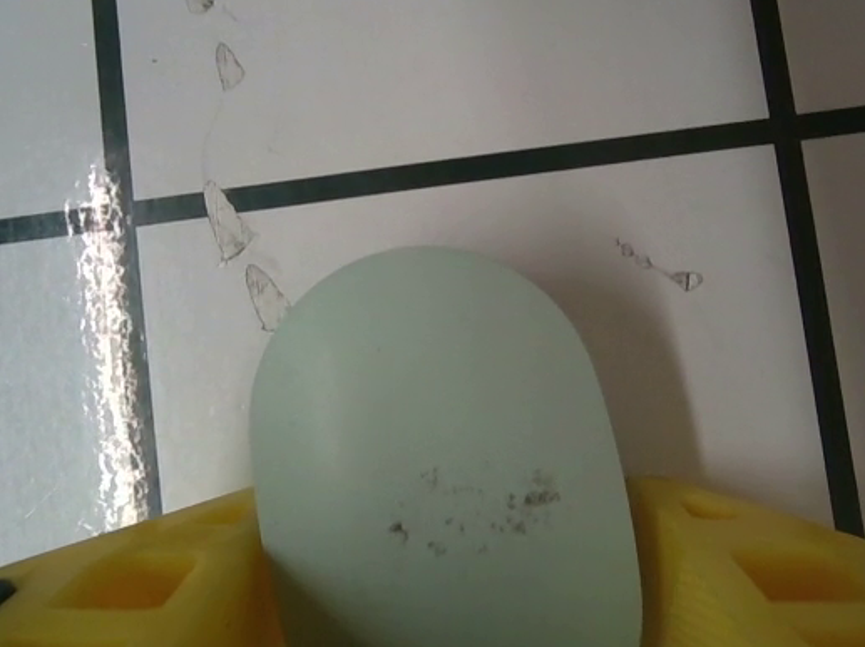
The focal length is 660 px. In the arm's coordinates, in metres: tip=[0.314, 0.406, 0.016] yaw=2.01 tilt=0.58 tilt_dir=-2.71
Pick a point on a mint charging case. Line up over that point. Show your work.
Mint charging case: at (440, 450)
Going straight down, the gripper lands at: (462, 516)
Error right in the image ≈ -0.002 m
Error up in the image ≈ 0.012 m
Image right, in the arm's axes = (cos(yaw), sin(yaw)) = (cos(2.01), sin(2.01)) = (-0.425, 0.905)
Image up, in the arm's axes = (-sin(yaw), cos(yaw)) = (-0.905, -0.425)
Move = error right × image right + error up × image up = -0.002 × (-0.425, 0.905) + 0.012 × (-0.905, -0.425) = (-0.010, -0.007) m
Goal = tip + move = (0.314, 0.406) + (-0.010, -0.007) = (0.304, 0.399) m
Length of the move = √((-0.010)² + (-0.007)²) = 0.012 m
Lined up before the move (within 0.02 m)? 0.012 < 0.02, so yes
